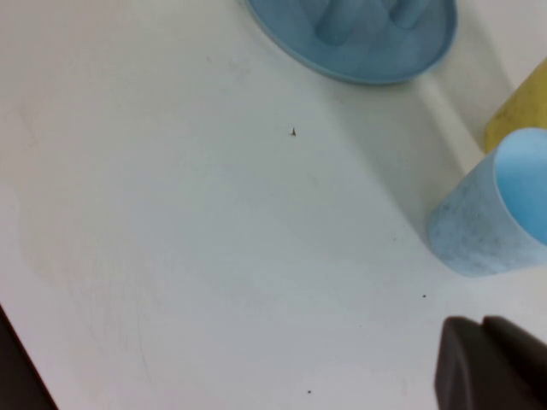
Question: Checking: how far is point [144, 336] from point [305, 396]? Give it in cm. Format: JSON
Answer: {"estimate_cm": 9.9}

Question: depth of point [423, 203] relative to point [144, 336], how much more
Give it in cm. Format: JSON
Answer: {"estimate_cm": 8.1}

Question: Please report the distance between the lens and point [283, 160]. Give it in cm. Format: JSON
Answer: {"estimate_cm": 35.2}

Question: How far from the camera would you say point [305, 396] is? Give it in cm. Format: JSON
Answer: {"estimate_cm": 30.2}

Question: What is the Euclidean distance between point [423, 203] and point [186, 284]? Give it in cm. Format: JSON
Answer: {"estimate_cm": 17.8}

